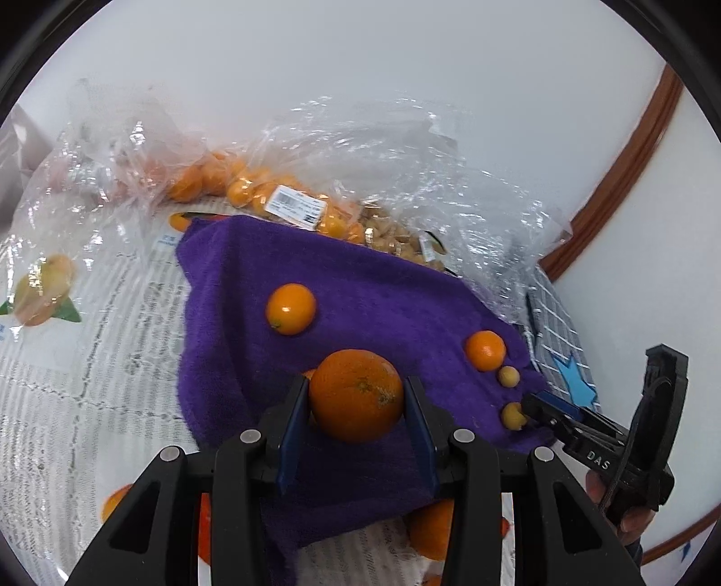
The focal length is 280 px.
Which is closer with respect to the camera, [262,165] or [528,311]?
[262,165]

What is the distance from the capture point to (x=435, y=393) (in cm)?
21.2

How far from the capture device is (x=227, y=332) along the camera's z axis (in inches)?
5.53

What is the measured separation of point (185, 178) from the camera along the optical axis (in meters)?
0.21

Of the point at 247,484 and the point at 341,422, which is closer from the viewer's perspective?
the point at 247,484

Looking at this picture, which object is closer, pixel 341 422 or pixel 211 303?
pixel 341 422

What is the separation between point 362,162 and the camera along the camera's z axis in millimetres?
314

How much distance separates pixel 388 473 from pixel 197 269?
0.593ft

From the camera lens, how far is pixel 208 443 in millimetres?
86

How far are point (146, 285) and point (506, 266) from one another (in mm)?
405

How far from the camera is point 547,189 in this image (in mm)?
447

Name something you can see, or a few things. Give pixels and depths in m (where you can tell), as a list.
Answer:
- lace tablecloth (90, 361)
- purple towel (361, 289): 0.261 m

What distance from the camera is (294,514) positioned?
0.269ft

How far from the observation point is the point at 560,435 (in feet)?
0.53

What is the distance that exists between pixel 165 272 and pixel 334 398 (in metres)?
0.16

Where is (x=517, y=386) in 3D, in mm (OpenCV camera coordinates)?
(185, 85, 273)

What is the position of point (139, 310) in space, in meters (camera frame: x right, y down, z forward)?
(-0.140, -0.001, 0.138)

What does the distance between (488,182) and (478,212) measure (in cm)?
4.6
